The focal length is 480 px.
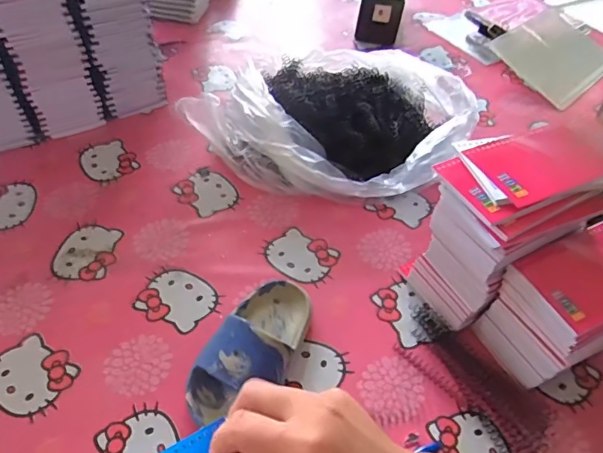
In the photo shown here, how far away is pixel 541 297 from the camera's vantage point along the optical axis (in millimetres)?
450

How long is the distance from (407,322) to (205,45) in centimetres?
63.5

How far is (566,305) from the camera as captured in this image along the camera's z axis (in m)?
0.448

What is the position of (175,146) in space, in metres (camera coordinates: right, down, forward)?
(-0.189, -0.119, 0.703)

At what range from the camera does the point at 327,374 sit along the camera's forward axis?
0.505 meters

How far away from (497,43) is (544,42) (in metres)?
0.087

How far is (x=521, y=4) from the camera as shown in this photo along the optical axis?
1074 millimetres

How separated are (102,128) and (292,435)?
600 mm

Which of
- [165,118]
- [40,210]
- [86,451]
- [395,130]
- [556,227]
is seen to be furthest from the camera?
[165,118]

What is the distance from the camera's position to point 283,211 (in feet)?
2.095

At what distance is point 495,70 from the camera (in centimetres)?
91.0

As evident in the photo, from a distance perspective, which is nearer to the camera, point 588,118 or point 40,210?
point 40,210

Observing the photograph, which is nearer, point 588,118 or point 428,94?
point 428,94

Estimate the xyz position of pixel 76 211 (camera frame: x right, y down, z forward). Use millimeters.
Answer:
(-293, -19, 603)

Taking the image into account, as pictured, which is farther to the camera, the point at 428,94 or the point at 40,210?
the point at 428,94

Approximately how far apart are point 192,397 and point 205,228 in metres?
0.224

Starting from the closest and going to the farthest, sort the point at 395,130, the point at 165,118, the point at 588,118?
the point at 395,130 < the point at 165,118 < the point at 588,118

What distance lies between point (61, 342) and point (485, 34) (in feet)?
3.010

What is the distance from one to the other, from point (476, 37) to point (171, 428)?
2.963 ft

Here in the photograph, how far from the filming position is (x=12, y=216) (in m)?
0.589

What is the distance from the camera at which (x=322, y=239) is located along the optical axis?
61.7cm

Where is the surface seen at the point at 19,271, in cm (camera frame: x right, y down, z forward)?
(-32.8, 5.3, 53.7)

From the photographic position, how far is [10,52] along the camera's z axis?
569 mm
